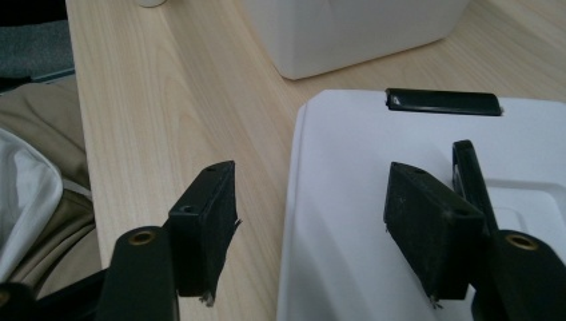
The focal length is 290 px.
- For this image, determine the depth of the spot at pixel [55, 127].
- around 12.5 in
- Say which is more distant from the camera: the spot at pixel [98, 230] or the black handle seen at [471, 175].
- the spot at pixel [98, 230]
- 9 in — is the spot at pixel [295, 269] closer than that to the camera? True or false?
- true
- How far into the scene is the spot at pixel [402, 277], counting from the camera?
- around 5.1 in
